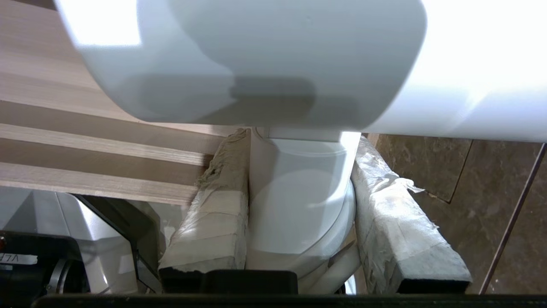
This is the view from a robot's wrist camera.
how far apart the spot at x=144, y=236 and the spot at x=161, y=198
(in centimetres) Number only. 38.0
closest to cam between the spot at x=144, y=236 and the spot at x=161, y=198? spot at x=161, y=198
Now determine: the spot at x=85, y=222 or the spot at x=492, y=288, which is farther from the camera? spot at x=85, y=222
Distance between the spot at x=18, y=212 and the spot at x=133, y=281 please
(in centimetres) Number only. 24.7
